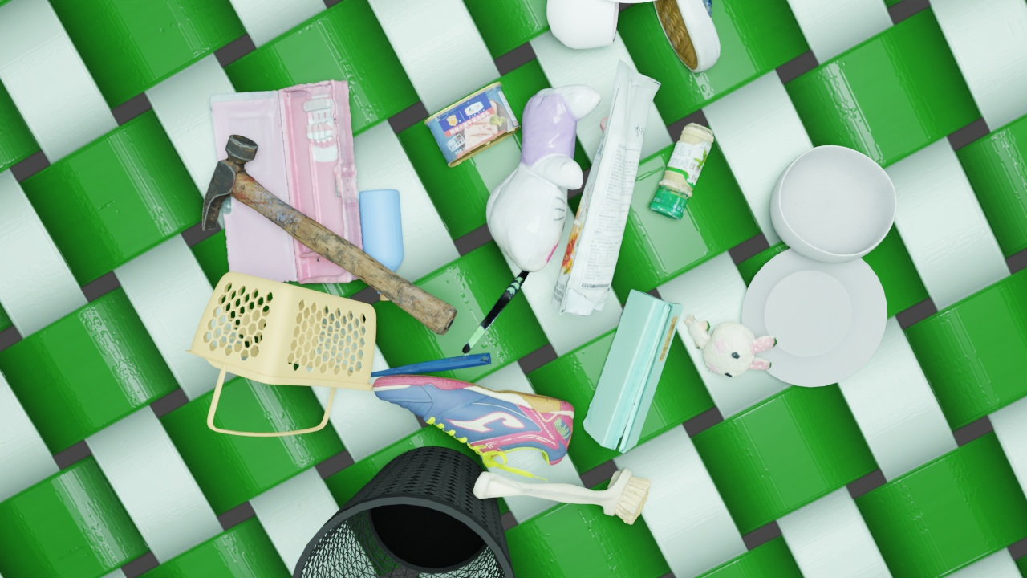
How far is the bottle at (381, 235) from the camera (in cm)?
87.7
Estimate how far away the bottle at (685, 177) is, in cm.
86.8
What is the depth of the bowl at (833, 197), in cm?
85.1
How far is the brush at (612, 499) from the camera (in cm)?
82.2
